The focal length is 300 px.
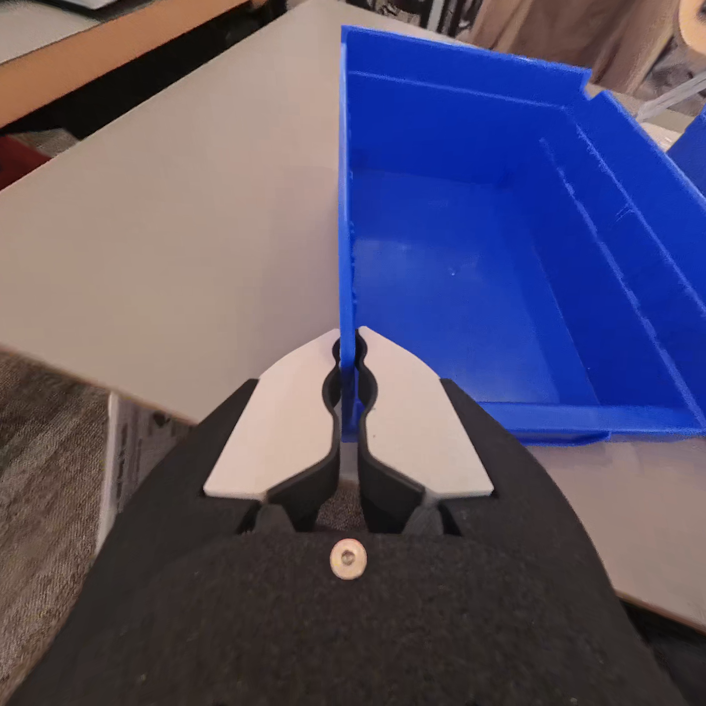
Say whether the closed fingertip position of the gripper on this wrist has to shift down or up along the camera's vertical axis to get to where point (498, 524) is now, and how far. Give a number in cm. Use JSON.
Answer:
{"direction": "down", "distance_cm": 4.3}

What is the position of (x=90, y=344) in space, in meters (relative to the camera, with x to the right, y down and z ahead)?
(-0.167, -0.005, 0.188)

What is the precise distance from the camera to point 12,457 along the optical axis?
0.768 metres

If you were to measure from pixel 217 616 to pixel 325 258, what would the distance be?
0.779ft

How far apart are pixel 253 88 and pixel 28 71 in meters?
0.208

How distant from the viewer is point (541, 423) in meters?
0.149

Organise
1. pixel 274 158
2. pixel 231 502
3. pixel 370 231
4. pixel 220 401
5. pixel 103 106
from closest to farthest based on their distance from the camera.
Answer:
pixel 231 502 < pixel 220 401 < pixel 370 231 < pixel 274 158 < pixel 103 106

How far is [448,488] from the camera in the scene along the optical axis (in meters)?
0.064

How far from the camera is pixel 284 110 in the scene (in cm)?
34.7

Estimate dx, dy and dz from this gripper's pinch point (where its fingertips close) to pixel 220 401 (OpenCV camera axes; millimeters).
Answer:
(-81, 39, 40)

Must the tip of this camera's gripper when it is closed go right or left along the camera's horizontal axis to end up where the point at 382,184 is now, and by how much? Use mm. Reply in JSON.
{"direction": "right", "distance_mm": 32}

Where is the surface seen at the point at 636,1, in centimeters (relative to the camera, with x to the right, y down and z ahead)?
(86.1, -106.7, 90.0)

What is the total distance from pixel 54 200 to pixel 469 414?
1.130ft

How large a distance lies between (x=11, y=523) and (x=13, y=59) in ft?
3.156

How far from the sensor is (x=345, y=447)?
0.593 ft

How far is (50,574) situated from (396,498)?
40.92 inches

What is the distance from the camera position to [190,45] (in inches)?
15.62

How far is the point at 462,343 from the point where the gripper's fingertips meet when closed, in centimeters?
11.9

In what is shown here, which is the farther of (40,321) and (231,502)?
(40,321)

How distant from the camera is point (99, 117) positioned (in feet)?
1.082

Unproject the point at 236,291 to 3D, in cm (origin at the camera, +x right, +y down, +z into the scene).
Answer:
(-8.7, -4.7, 22.2)

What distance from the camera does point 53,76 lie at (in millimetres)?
263

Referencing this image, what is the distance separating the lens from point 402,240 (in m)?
0.271

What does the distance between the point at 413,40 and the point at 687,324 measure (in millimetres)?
278

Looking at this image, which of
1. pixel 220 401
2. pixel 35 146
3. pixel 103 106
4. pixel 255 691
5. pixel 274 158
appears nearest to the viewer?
pixel 255 691

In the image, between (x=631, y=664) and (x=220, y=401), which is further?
(x=220, y=401)

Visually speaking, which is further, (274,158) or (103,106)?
(103,106)
